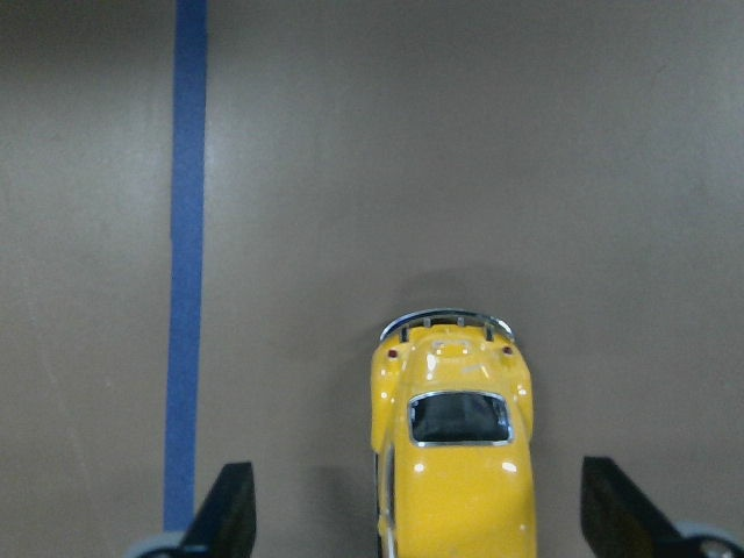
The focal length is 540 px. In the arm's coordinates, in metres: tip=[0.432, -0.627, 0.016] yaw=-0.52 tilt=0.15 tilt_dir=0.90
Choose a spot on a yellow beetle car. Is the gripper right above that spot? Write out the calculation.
Yellow beetle car: pixel (450, 374)
Spot straight below the gripper: (414, 473)
Error right in the picture ~ 0.010 m
Error up in the picture ~ 0.030 m
Picture right, in the arm's axes = (cos(yaw), sin(yaw)) = (cos(-0.52), sin(-0.52)) = (0.868, -0.497)
Picture up, in the arm's axes = (-sin(yaw), cos(yaw)) = (0.497, 0.868)
Move = error right * picture right + error up * picture up = 0.010 * (0.868, -0.497) + 0.030 * (0.497, 0.868) = (0.024, 0.021) m
Target = tip + move = (0.432, -0.627) + (0.024, 0.021) = (0.456, -0.606) m
Length of the move = sqrt(0.024**2 + 0.021**2) = 0.032 m
Lined up (within 0.02 m)? 0.032 >= 0.02, so no
